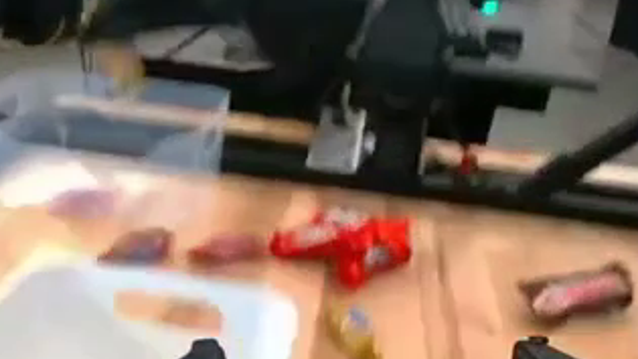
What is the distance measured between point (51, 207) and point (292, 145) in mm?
255

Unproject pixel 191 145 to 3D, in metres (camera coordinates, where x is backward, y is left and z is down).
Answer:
(-0.533, 0.102, -0.027)

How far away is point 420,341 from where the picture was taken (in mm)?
430

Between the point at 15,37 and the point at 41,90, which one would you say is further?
the point at 15,37

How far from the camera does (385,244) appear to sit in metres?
0.503

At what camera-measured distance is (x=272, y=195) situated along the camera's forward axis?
2.023 feet

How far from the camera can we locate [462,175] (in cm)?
65.6

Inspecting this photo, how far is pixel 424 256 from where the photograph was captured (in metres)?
0.539

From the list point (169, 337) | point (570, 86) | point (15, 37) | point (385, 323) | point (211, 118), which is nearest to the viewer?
point (169, 337)

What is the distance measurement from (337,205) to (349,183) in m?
0.040

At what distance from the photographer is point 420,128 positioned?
25.01 inches

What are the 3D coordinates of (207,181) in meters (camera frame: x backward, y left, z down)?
(-0.585, 0.099, 0.003)

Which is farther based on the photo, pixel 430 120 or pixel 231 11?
pixel 430 120

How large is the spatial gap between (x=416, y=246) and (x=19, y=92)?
38.8cm

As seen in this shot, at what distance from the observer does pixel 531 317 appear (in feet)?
1.545

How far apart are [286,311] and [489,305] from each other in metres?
0.224

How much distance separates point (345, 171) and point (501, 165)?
190 mm

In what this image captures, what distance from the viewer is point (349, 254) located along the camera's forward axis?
0.494 meters

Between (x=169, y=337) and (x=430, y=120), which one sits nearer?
(x=169, y=337)

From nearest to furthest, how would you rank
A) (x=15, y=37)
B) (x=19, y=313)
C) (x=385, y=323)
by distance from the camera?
(x=19, y=313)
(x=385, y=323)
(x=15, y=37)

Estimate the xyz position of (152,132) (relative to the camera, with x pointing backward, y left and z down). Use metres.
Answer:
(-0.698, 0.175, -0.048)

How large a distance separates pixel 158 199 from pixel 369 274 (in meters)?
0.184

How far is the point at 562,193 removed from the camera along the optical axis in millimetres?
650
